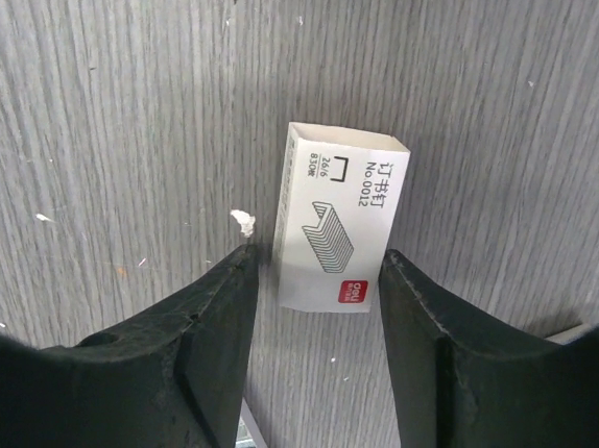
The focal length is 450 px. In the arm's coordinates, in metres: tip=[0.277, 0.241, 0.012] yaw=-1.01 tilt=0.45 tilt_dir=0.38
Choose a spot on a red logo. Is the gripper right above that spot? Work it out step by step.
Red logo: at (354, 289)
Where the gripper would land: (316, 258)
Offset right in the picture ≈ 0.009 m
Offset up in the picture ≈ 0.000 m
Picture right, in the arm's axes = (cos(yaw), sin(yaw)) = (cos(-1.01), sin(-1.01)) = (0.532, -0.847)
Picture up, in the arm's axes = (-sin(yaw), cos(yaw)) = (0.847, 0.532)
Move = offset right * picture right + offset up * picture up = 0.009 * (0.532, -0.847) + 0.000 * (0.847, 0.532) = (0.005, -0.008) m
New position = tip + move = (0.277, 0.241) + (0.005, -0.008) = (0.282, 0.233) m
Length of the move = sqrt(0.005^2 + (-0.008)^2) = 0.009 m
Lined up (within 0.02 m)? 0.009 < 0.02, so yes
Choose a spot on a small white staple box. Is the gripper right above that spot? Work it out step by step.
Small white staple box: at (344, 162)
Where the gripper would land: (316, 258)
Offset right in the picture ≈ 0.006 m
Offset up in the picture ≈ 0.040 m
Picture right, in the arm's axes = (cos(yaw), sin(yaw)) = (cos(-1.01), sin(-1.01)) = (0.532, -0.847)
Picture up, in the arm's axes = (-sin(yaw), cos(yaw)) = (0.847, 0.532)
Move = offset right * picture right + offset up * picture up = 0.006 * (0.532, -0.847) + 0.040 * (0.847, 0.532) = (0.037, 0.016) m
New position = tip + move = (0.277, 0.241) + (0.037, 0.016) = (0.314, 0.257) m
Length of the move = sqrt(0.037^2 + 0.016^2) = 0.040 m
Lined up (within 0.02 m)? 0.040 >= 0.02, so no
